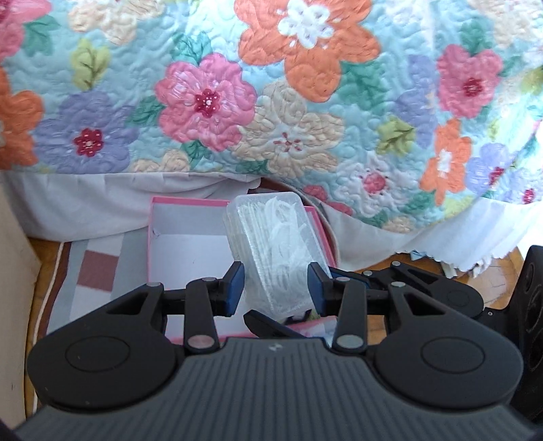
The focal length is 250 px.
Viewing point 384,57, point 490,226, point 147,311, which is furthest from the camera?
point 490,226

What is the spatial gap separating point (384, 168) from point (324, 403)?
1.279 ft

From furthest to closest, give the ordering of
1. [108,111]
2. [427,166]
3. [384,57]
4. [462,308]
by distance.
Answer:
[427,166]
[108,111]
[384,57]
[462,308]

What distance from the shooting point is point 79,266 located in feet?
1.087

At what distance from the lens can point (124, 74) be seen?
26.3 centimetres

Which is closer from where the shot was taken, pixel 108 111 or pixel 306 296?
pixel 306 296

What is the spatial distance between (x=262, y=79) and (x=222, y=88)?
0.215 feet

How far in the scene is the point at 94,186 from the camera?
0.327 m

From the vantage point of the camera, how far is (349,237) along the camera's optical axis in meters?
0.500

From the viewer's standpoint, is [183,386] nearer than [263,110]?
Yes

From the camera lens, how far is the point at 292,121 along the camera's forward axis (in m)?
0.326

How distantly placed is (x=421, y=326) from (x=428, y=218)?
457 mm

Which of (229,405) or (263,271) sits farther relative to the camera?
(263,271)

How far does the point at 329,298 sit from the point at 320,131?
0.277 m

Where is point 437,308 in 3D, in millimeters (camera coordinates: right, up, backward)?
(57, -34, -70)

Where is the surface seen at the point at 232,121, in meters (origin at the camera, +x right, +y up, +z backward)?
(-0.058, 0.128, -0.346)

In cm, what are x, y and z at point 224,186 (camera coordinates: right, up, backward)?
(-9.5, 4.7, -49.3)

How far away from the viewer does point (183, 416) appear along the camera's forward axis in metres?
0.035

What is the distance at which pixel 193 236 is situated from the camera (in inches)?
17.93

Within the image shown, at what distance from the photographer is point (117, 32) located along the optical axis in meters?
0.219

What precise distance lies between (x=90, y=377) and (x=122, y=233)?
1.436 feet

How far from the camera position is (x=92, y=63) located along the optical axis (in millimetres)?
214

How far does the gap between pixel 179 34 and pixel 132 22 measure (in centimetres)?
7.6
